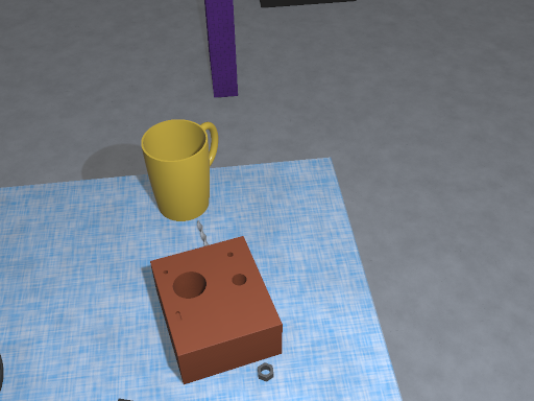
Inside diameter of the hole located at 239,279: 1.6 centimeters
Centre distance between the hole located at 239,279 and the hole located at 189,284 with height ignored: 5.4 centimeters
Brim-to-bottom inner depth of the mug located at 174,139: 10.5 centimeters
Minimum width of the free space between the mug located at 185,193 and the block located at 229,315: 9.3 centimeters
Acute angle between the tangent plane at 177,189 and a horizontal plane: 87°
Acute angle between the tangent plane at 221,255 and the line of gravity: 89°
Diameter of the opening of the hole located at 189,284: 3.6 centimeters
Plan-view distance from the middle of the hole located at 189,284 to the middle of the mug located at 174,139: 18.3 centimeters
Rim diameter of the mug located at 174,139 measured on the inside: 7.6 centimeters
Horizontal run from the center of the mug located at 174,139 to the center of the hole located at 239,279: 19.2 centimeters
